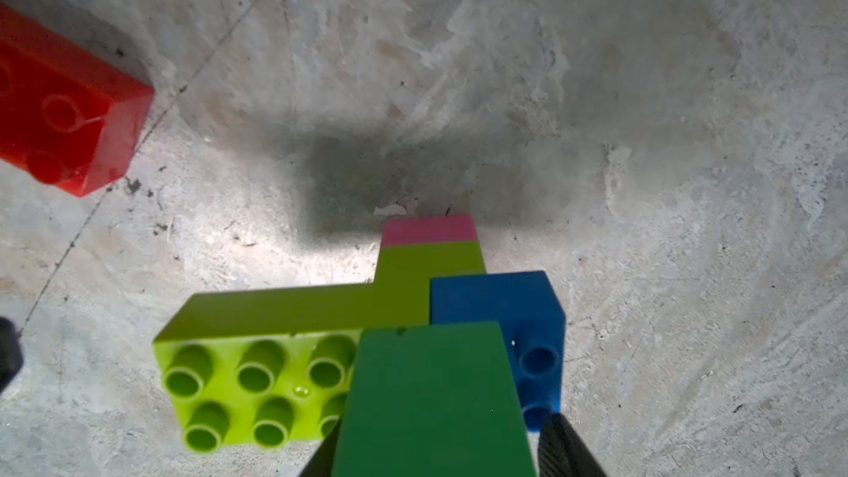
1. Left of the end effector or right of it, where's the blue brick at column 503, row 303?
right
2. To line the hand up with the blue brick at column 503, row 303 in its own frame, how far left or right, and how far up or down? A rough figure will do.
right by 1cm; up by 2cm
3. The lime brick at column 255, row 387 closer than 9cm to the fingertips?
yes
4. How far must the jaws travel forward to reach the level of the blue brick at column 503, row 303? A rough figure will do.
2cm
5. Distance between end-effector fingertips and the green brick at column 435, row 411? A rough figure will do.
3cm
